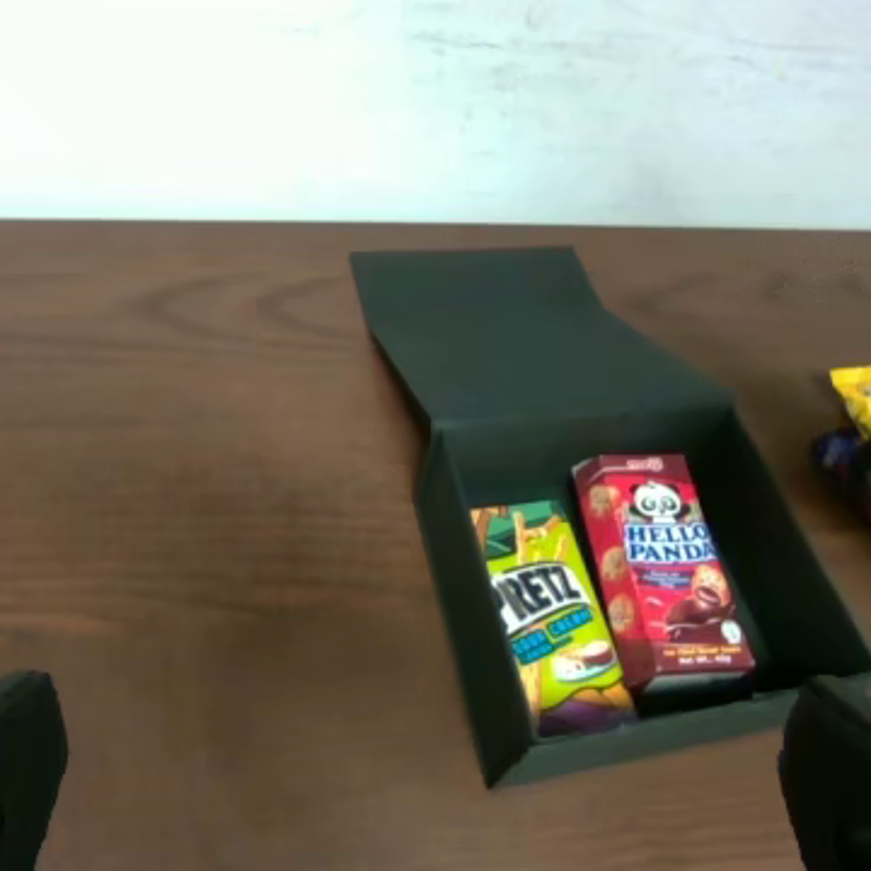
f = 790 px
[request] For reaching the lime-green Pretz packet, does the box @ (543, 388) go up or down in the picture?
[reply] down
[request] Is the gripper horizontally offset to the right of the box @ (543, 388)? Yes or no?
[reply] no
